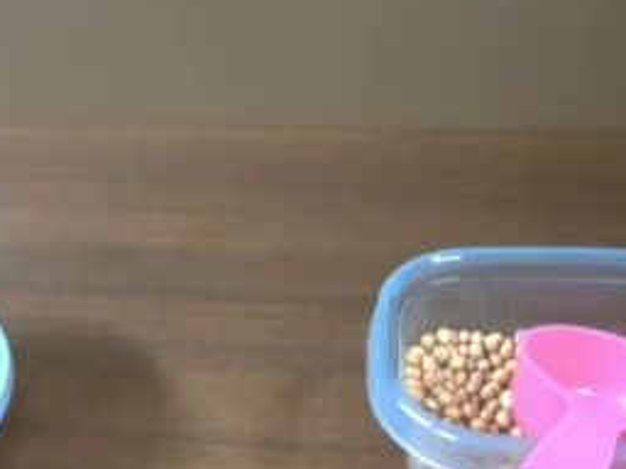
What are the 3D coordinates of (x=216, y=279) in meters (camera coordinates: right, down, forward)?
(-0.055, 0.025, 0.460)

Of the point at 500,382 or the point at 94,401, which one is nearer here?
the point at 500,382

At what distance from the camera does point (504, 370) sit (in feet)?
1.105

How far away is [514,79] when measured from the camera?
60.2cm

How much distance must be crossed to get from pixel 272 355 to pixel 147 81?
1.021 feet

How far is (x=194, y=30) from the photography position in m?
0.601

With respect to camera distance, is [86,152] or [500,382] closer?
[500,382]

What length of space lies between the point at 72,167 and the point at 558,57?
1.227ft

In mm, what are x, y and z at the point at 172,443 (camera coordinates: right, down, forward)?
(-61, 90, 356)

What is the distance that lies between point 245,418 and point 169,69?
342 millimetres

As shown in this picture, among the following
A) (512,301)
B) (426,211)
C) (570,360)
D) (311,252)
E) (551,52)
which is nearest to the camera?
(570,360)

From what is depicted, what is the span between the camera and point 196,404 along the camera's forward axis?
14.79 inches

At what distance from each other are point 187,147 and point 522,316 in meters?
0.340

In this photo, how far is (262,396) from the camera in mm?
377

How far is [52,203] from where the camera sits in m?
0.539

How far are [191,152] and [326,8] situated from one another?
15.0 centimetres

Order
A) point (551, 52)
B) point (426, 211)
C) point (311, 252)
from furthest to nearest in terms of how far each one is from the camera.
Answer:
point (551, 52)
point (426, 211)
point (311, 252)

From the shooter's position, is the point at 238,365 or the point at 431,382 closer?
the point at 431,382

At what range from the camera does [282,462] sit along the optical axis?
34.5 cm

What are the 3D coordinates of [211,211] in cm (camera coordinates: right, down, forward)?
(-6.6, -1.6, 52.7)

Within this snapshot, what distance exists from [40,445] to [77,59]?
0.358 meters

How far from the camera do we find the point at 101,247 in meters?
0.492

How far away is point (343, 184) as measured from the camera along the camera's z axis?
552 millimetres
